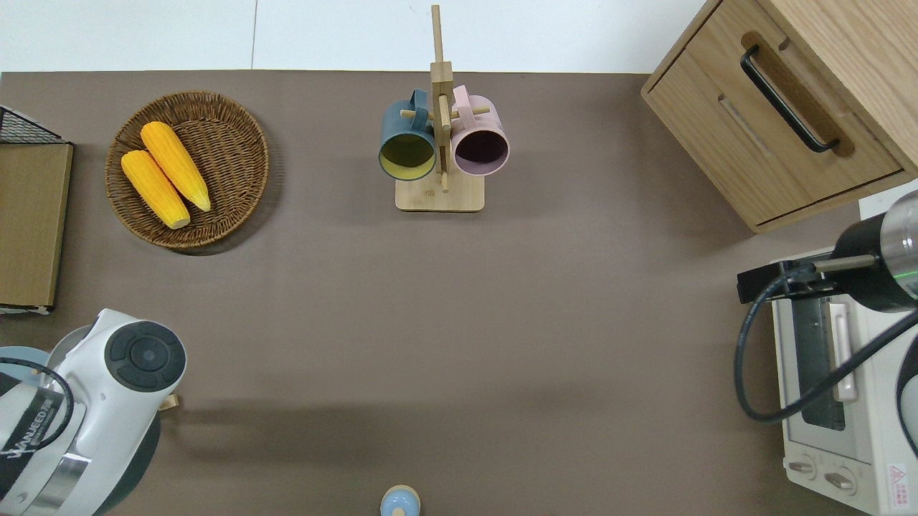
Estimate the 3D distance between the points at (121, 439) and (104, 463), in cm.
2.1
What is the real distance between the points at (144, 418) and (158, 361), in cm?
5.2
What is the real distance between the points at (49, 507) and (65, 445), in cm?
4.9
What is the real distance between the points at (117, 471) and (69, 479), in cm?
3.3
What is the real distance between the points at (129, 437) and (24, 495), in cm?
7.6
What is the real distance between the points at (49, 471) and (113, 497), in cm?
5.6
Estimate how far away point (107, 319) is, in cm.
57.0
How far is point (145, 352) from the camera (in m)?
0.450
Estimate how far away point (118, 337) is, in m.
0.441
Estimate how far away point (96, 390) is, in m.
0.429
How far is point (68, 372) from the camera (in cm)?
46.1
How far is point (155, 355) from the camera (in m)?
0.456
